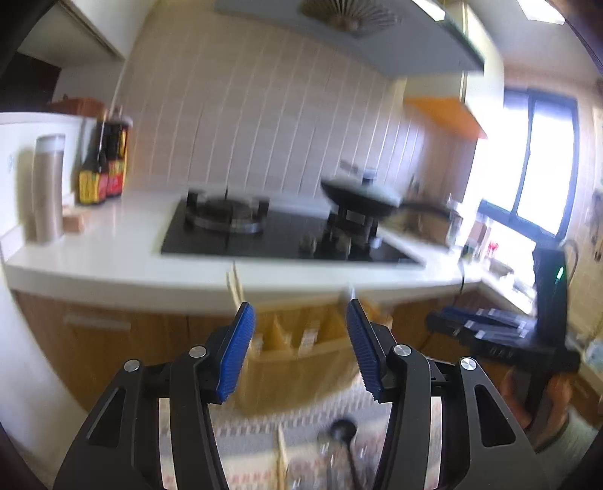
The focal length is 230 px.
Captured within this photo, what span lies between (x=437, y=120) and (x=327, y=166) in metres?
0.771

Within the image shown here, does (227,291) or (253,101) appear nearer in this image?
(227,291)

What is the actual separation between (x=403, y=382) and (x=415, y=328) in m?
0.748

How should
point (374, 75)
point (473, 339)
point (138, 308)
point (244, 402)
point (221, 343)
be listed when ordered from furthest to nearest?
point (374, 75) > point (138, 308) > point (244, 402) > point (473, 339) > point (221, 343)

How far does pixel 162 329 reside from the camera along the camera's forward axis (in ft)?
1.062

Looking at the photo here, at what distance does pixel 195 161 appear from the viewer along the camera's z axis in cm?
73.1

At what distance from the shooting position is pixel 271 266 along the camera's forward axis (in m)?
0.421

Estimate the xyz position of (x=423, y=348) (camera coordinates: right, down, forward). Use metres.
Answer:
(0.483, 0.390, 0.769)

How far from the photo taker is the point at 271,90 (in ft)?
2.348

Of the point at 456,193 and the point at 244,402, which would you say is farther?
the point at 456,193

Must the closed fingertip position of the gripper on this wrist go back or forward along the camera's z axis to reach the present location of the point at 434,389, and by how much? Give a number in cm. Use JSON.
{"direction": "back", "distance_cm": 6.7}

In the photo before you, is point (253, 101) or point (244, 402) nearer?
point (244, 402)

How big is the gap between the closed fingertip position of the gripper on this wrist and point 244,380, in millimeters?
139

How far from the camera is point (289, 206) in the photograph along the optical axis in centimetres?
93.4

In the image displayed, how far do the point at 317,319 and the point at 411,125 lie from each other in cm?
118.5

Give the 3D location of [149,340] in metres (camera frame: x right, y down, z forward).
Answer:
(-0.266, 0.158, 0.320)

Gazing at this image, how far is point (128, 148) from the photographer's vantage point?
596mm

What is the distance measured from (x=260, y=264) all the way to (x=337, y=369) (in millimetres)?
232

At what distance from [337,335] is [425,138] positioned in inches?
50.21

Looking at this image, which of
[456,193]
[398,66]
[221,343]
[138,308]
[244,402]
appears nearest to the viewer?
[221,343]

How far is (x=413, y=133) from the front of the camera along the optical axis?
1.037m

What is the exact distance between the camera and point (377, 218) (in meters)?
0.687

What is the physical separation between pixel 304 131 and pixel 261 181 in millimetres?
264

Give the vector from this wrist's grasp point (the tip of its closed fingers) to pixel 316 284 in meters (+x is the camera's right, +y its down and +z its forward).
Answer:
(0.026, 0.025, 0.272)

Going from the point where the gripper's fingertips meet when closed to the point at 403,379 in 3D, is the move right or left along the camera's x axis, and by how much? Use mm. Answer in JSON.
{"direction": "right", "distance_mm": 35}

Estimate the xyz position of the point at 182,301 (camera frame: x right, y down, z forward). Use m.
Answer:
(-0.173, 0.075, 0.302)

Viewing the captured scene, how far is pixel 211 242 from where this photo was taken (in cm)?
44.2
